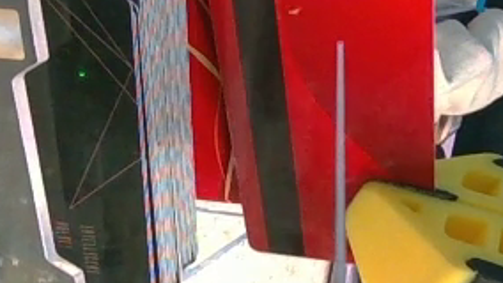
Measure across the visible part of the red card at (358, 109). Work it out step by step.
Physical span ≈ 5.4 cm
Opposite edges: (225, 109), (433, 109)
Span in the image = 433 − 225 = 208 px
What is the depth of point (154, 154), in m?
0.155
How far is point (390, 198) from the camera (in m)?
0.167
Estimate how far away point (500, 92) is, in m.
0.597
